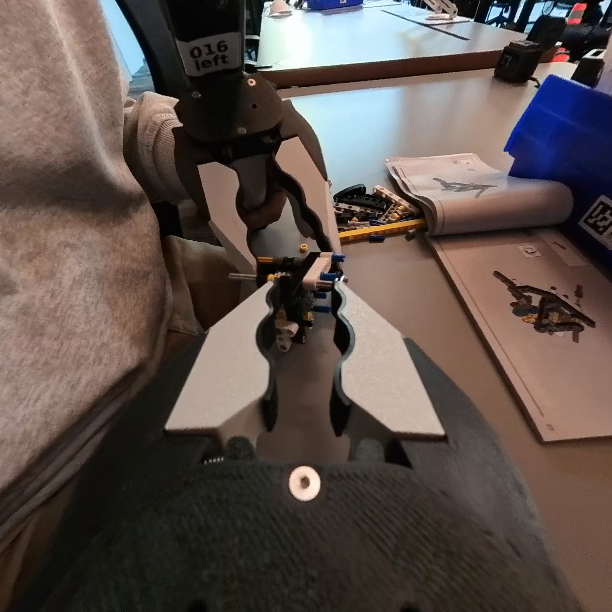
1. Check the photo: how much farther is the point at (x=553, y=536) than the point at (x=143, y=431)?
Looks like 6.8 centimetres.
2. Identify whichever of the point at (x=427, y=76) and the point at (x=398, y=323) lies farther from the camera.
The point at (x=427, y=76) is further.
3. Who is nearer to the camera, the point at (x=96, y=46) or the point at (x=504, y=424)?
The point at (x=504, y=424) is nearer.
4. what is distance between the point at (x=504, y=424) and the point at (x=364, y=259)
approx 16.9 centimetres
